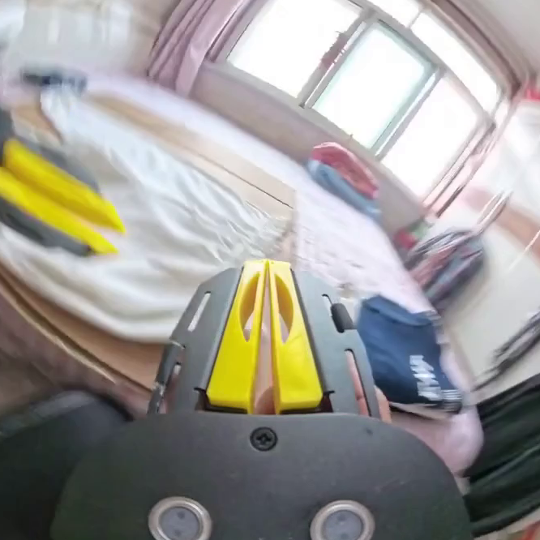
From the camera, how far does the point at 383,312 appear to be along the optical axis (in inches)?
20.64

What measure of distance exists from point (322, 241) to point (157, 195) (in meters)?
0.67

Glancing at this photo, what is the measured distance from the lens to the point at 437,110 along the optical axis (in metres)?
2.01

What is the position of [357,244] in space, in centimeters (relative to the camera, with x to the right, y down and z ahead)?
(46.6, -13.6, 117.0)

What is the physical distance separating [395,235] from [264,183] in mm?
2209

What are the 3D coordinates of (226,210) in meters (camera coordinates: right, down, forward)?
(-0.124, -0.171, 0.636)

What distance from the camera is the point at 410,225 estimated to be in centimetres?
251.2

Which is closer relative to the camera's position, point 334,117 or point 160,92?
point 160,92

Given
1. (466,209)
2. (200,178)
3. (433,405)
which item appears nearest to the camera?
(433,405)

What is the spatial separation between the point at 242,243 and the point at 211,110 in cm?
223.6

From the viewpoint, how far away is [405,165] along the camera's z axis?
7.986ft

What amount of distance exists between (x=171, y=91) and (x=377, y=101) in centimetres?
231.2

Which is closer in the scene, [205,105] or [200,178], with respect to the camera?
[200,178]

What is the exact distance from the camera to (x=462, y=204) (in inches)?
75.56

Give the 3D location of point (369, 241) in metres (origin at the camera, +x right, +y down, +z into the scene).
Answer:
(0.627, -0.181, 1.362)

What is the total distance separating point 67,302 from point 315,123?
2567 mm

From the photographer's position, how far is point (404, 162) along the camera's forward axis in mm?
2421

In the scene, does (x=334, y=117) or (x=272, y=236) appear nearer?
(x=272, y=236)

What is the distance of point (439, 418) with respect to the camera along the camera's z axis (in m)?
0.44

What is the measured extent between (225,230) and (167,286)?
23.2 centimetres

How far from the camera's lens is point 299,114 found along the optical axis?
2052 millimetres

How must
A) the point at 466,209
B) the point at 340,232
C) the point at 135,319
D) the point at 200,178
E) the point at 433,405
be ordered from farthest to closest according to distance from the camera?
the point at 466,209, the point at 340,232, the point at 200,178, the point at 433,405, the point at 135,319

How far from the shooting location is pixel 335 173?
1.81 m
